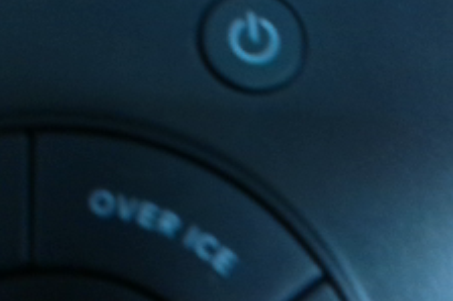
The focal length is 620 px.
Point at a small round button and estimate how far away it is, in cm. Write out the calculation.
Location: (251, 33)
Endpoints: (203, 41), (302, 41)
Apparent span = 302 − 203 = 99 px
Actual span ≈ 1.1 cm
Distance from the camera = focal length × actual span / apparent span = 620 × 1.1 / 99 = 6.9 cm
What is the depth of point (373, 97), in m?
0.070
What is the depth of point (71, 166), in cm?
6.1
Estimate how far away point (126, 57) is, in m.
0.065
